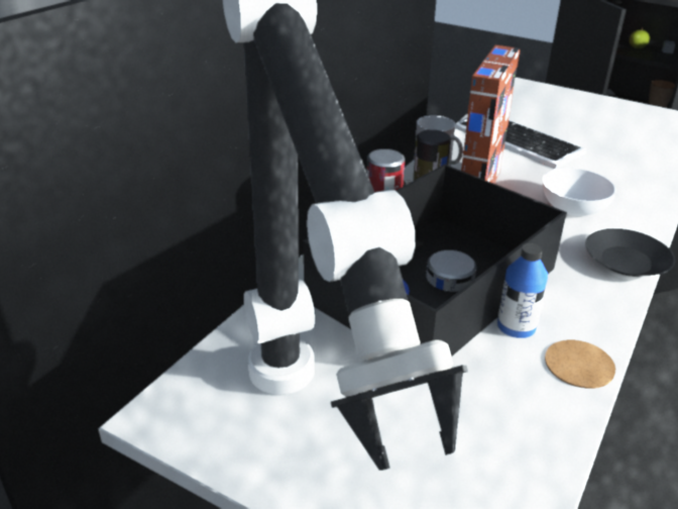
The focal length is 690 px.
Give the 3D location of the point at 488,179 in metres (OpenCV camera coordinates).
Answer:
(0.307, -0.154, 1.402)

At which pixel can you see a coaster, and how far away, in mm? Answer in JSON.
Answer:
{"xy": [580, 364], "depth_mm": 1026}

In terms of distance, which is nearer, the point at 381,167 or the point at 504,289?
the point at 504,289

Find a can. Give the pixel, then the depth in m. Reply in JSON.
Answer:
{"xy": [450, 271], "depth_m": 1.165}

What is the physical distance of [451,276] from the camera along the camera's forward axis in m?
1.16

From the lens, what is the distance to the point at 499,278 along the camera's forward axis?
3.488 feet

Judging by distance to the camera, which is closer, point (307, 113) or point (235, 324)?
point (307, 113)

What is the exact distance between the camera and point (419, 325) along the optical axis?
0.98 m

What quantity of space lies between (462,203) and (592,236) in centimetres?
25.4

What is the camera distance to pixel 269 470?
2.850ft

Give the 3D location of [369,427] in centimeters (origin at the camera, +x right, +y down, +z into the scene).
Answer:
(2.7, 14.9, 59.5)

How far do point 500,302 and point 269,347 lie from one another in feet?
1.25

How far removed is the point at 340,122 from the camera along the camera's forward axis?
2.131 feet

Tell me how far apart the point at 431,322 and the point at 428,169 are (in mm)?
572

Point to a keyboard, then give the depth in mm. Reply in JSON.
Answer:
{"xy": [537, 144], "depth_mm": 1642}

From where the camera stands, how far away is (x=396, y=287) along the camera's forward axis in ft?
1.98

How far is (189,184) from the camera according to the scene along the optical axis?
4.471 ft

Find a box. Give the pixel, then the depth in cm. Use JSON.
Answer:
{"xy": [489, 113], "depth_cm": 128.4}

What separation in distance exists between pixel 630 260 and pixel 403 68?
1.03 meters

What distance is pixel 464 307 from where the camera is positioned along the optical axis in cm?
100.6
